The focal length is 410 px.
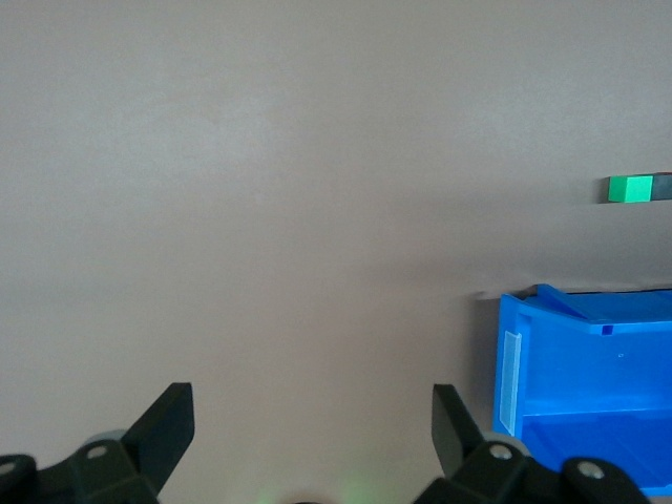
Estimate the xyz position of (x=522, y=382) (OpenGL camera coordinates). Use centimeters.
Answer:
(25.4, -17.5, -56.0)

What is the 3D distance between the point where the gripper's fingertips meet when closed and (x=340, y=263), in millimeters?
434

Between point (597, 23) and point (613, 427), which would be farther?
point (613, 427)

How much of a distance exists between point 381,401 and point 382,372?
51mm

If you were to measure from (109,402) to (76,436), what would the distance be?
0.282 feet

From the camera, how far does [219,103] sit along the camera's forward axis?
1.788 feet

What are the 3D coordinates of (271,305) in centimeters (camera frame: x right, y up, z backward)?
(-10.1, -7.2, -60.7)

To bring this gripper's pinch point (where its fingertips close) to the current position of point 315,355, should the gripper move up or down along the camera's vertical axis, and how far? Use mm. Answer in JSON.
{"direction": "down", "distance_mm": 90}

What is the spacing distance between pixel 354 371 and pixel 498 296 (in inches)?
9.69

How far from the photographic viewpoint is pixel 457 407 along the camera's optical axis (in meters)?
0.130

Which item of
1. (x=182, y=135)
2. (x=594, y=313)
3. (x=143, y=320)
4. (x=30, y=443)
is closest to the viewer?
(x=594, y=313)

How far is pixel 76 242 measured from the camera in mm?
584

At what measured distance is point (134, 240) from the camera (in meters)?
0.585

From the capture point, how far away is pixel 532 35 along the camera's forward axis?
52.9cm

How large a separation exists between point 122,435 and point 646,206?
0.696 metres

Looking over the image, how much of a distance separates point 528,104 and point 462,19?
0.468 feet

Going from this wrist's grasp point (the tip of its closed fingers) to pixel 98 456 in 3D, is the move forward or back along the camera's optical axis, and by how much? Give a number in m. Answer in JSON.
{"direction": "back", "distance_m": 0.061}

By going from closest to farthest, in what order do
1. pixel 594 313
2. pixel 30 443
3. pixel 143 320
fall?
pixel 594 313 → pixel 143 320 → pixel 30 443

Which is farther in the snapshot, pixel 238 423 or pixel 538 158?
pixel 238 423

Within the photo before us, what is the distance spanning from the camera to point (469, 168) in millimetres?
567

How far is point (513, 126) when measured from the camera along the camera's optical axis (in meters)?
0.555

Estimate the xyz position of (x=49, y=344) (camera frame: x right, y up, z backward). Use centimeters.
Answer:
(-44.3, -13.6, -61.8)

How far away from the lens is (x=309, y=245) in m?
0.588

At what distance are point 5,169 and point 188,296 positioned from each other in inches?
11.94

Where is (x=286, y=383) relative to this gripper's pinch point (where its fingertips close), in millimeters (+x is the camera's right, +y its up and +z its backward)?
(-72, -137, -471)

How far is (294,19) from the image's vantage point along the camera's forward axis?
523mm

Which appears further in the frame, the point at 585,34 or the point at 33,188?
the point at 33,188
